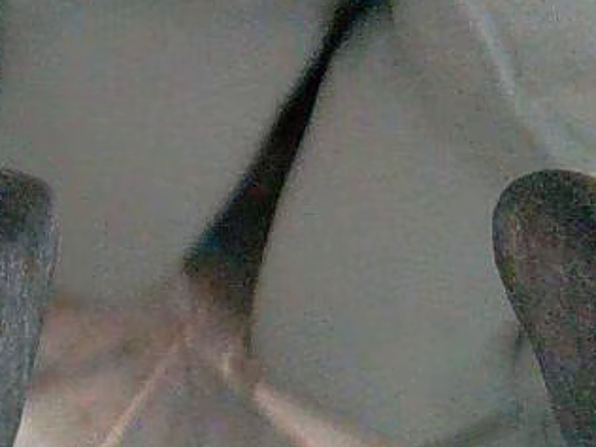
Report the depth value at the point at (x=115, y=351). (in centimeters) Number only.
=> 73.5
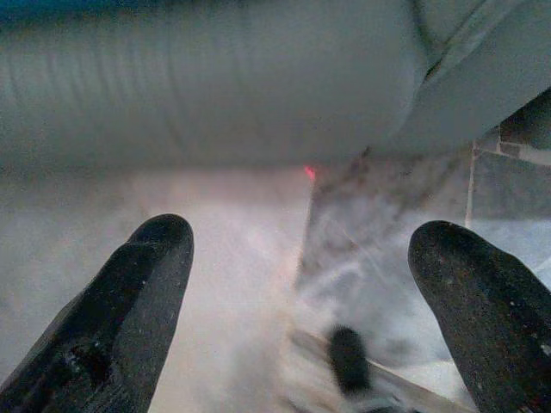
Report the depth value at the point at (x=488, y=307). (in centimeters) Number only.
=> 7.0
